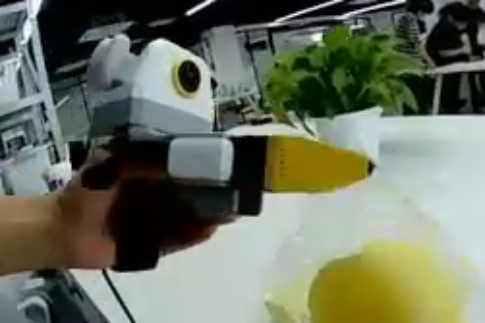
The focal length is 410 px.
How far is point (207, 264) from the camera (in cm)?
61.5
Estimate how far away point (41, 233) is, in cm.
22.8
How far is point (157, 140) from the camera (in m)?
0.20
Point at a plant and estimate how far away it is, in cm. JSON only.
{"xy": [344, 74], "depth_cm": 79.2}
